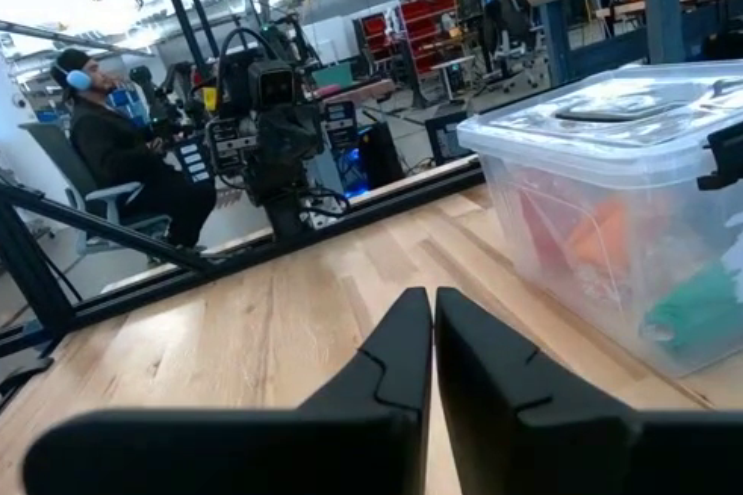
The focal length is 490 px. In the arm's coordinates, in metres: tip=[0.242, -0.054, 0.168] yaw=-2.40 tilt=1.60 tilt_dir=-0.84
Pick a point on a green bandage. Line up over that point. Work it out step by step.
Green bandage: pixel (692, 308)
Where the gripper would land: below the image
Gap right in the image ≈ 0.150 m
Gap up in the image ≈ 0.177 m
Image right, in the arm's axes = (cos(yaw), sin(yaw)) = (cos(-2.40), sin(-2.40)) = (-0.737, -0.675)
Image up, in the arm's axes = (-sin(yaw), cos(yaw)) = (0.675, -0.737)
Move = gap right · image right + gap up · image up = 0.150 · (-0.737, -0.675) + 0.177 · (0.675, -0.737) = (0.009, -0.232) m
New position = tip + move = (0.242, -0.054) + (0.009, -0.232) = (0.251, -0.286) m
Length of the move = √(0.009² + (-0.232)²) = 0.232 m
Lined up to begin with (within 0.02 m)? 0.232 ≥ 0.02, so no
